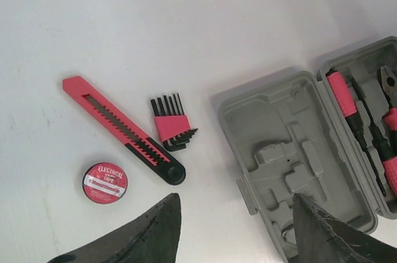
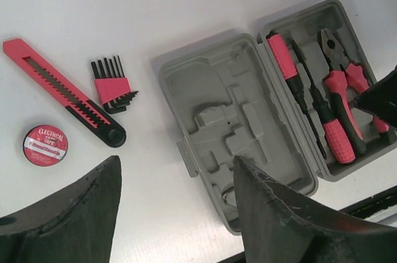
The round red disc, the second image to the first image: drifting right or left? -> Right
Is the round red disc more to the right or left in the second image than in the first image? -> Left
